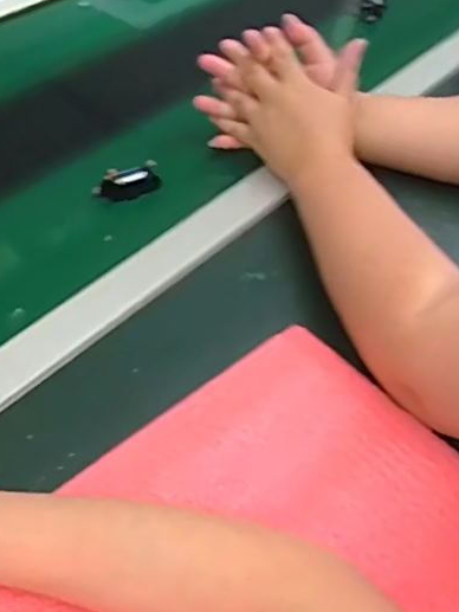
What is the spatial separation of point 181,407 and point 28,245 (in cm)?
63.6

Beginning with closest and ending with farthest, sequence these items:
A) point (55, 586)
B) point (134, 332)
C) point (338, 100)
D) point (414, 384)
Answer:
point (55, 586) < point (414, 384) < point (134, 332) < point (338, 100)

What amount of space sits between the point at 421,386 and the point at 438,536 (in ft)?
0.31

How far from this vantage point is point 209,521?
34.1cm

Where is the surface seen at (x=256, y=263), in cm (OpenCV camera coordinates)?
(2.1, -3.5, 58.3)

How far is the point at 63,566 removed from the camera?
1.064 ft

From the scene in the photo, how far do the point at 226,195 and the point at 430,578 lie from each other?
0.36 metres

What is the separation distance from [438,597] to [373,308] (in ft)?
0.65

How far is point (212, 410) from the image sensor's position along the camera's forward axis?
17.94 inches

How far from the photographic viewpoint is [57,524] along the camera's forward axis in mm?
339

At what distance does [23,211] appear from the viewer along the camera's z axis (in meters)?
0.98

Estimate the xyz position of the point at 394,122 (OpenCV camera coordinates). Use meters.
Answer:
(0.152, -0.172, 0.672)

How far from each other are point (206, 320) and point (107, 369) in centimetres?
9.2

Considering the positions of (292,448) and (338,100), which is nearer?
(292,448)

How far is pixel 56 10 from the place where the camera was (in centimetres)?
86.9

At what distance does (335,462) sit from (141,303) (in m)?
0.19

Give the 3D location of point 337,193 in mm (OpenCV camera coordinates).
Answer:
(88, -93, 584)

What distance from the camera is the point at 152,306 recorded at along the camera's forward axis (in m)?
0.53

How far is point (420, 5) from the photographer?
1.25m

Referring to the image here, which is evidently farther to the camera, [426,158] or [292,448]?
[426,158]

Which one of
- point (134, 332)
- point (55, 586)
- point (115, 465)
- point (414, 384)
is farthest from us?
point (134, 332)

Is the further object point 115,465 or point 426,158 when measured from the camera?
point 426,158

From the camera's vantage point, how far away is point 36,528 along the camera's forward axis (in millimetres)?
336
